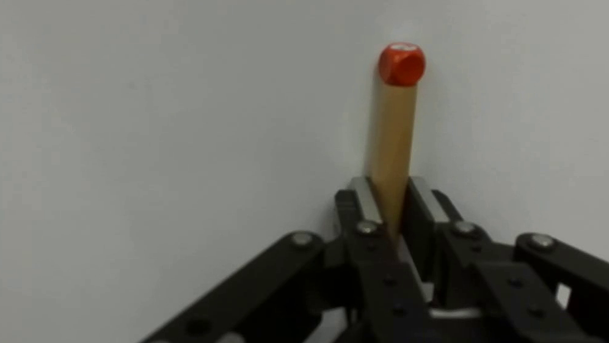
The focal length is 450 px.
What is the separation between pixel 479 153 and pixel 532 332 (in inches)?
3.66

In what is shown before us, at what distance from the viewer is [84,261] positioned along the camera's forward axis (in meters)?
0.191

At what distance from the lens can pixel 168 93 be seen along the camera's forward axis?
151 millimetres

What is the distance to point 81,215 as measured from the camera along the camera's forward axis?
17.8cm

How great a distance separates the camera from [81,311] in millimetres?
207

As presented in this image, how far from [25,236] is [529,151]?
0.658ft

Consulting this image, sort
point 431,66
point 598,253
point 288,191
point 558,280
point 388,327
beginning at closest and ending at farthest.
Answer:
point 388,327 < point 558,280 < point 431,66 < point 288,191 < point 598,253

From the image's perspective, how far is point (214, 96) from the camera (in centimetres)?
15.2

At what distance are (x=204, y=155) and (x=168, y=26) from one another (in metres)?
0.047

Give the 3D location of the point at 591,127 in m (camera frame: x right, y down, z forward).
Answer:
(0.103, -0.016, 0.161)

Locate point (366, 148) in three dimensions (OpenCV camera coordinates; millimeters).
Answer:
(23, -8, 163)

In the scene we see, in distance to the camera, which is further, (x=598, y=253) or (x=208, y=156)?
(x=598, y=253)

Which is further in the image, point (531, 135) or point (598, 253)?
point (598, 253)

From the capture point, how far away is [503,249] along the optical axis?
128 millimetres

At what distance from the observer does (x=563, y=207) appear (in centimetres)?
18.0

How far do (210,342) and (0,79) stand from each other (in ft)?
0.396

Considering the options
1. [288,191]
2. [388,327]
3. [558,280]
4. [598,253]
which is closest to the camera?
[388,327]

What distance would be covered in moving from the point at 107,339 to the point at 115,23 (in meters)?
0.153

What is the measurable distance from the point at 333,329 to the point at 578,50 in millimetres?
150

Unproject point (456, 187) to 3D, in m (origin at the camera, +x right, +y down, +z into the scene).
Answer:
(0.059, 0.006, 0.174)

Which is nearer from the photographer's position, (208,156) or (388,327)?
(388,327)

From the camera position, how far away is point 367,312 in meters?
0.091

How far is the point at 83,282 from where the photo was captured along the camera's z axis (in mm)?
197
